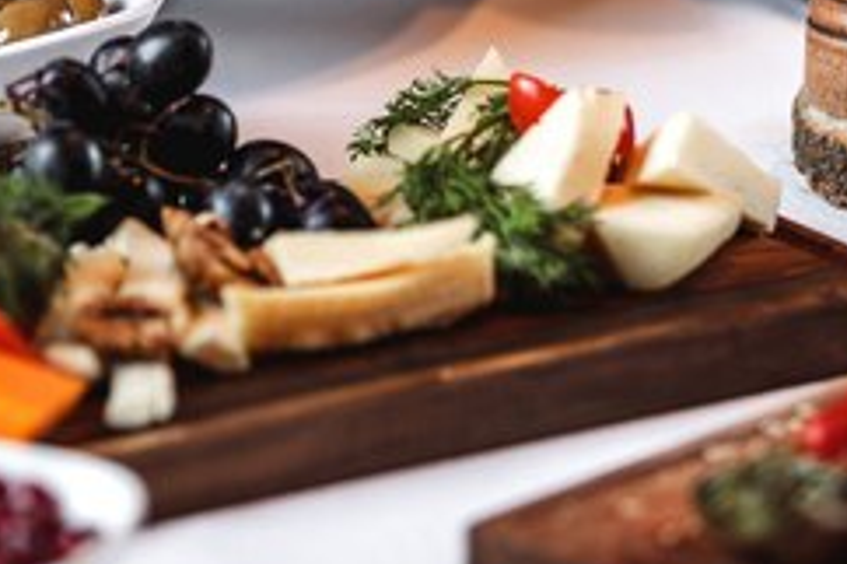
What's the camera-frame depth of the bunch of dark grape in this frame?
129 centimeters

